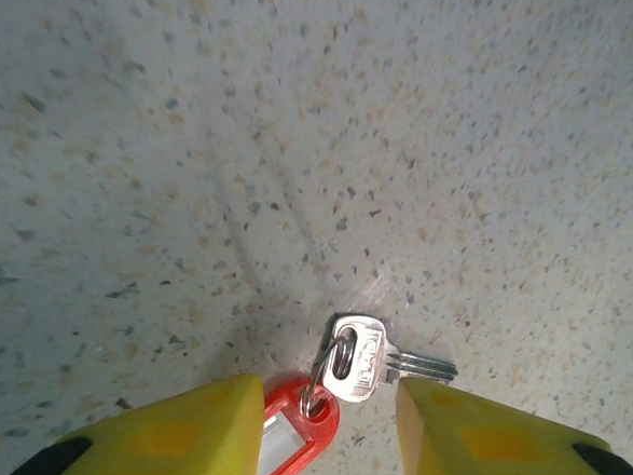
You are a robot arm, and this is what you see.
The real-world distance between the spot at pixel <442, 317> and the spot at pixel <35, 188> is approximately 4.7 inches.
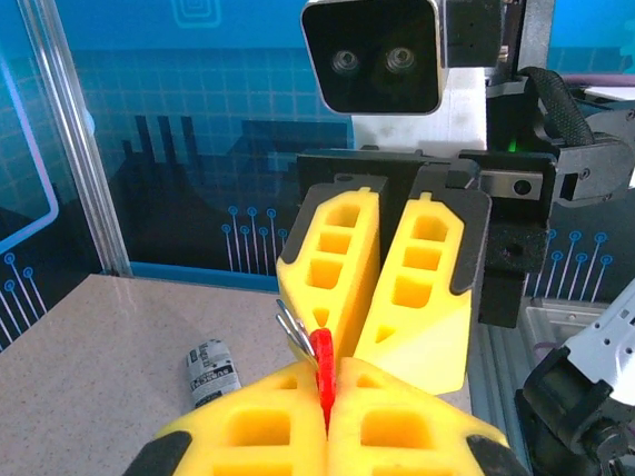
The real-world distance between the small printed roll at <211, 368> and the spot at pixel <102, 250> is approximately 17.1 inches.
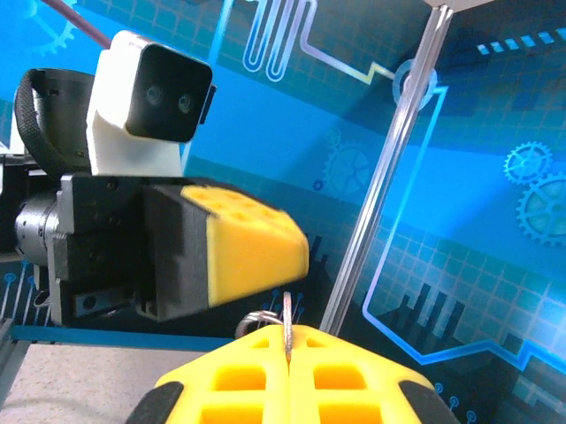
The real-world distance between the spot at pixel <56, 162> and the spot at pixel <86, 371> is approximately 21.3 inches.
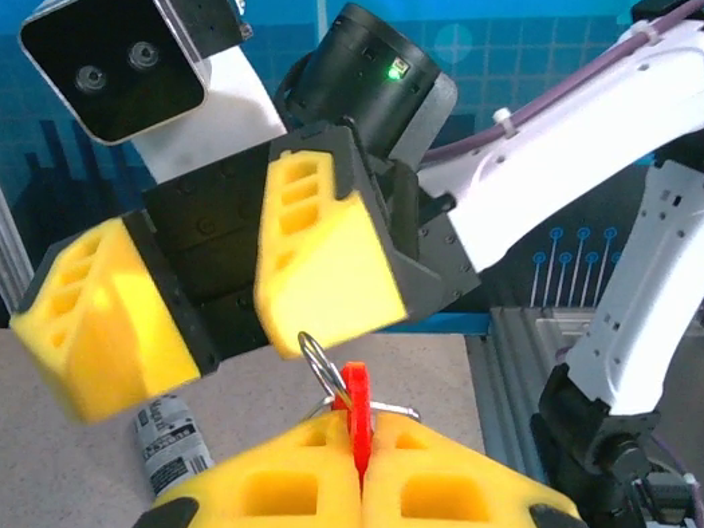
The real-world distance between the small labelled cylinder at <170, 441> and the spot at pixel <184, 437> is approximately 0.5 inches.
